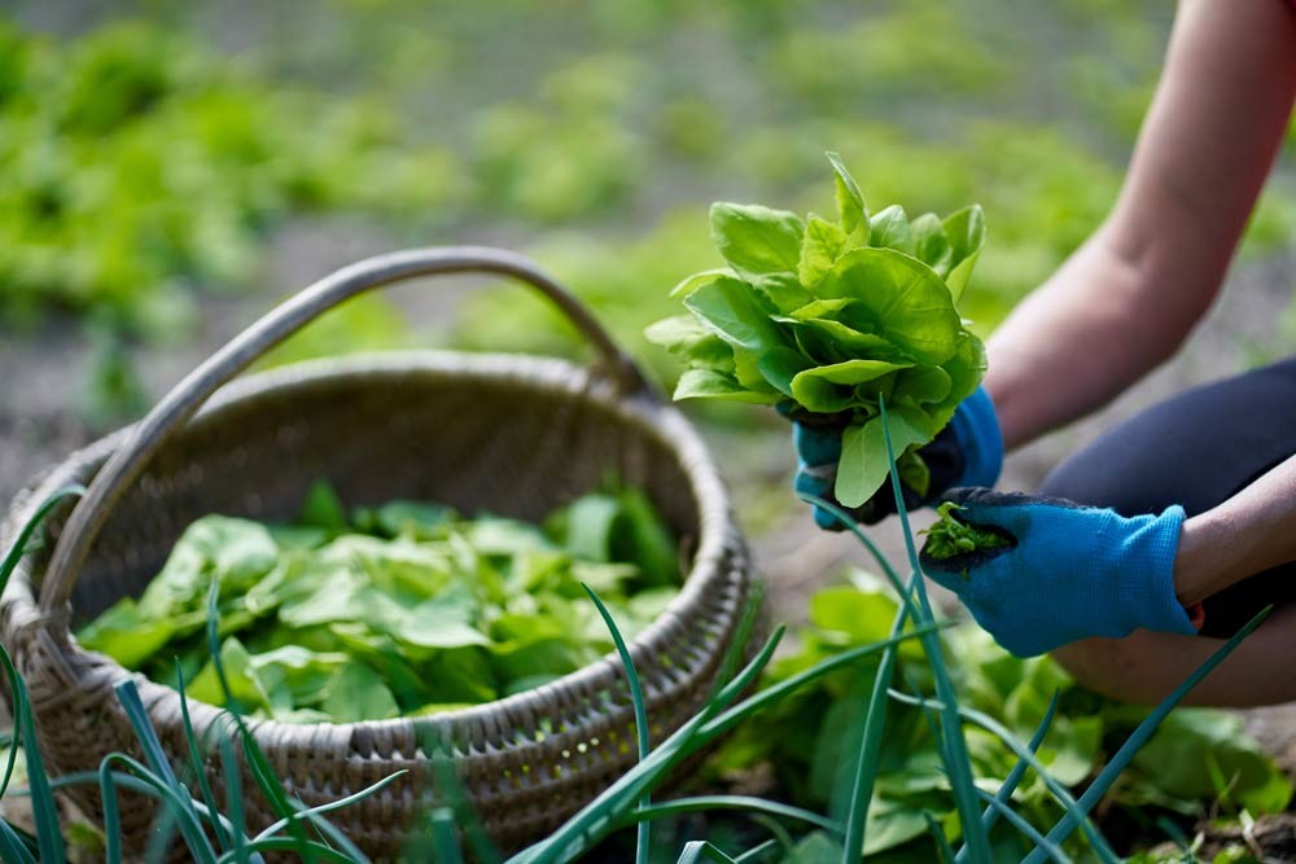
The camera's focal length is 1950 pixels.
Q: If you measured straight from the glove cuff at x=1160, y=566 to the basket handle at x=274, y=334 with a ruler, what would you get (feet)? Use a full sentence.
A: The basket handle at x=274, y=334 lies at a distance from the glove cuff at x=1160, y=566 of about 2.0 feet.
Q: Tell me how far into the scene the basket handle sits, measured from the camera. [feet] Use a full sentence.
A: The distance from the camera to the basket handle is 4.3 feet.
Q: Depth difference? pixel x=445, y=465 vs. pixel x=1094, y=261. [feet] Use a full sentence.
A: Pixel x=445, y=465 sits deeper in the scene than pixel x=1094, y=261, by 1.1 feet.
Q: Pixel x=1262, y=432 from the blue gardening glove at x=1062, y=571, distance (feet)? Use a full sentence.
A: Between pixel x=1262, y=432 and the blue gardening glove at x=1062, y=571, the distance is 0.9 feet.
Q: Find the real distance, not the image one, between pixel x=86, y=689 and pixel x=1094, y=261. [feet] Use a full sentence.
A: A string stretched from pixel x=86, y=689 to pixel x=1094, y=261 would measure 2.6 feet.
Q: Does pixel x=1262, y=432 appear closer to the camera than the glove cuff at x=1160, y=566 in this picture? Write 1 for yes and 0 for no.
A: 0
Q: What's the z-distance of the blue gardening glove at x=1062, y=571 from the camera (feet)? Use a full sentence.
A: Seen from the camera, the blue gardening glove at x=1062, y=571 lies at a depth of 3.8 feet.
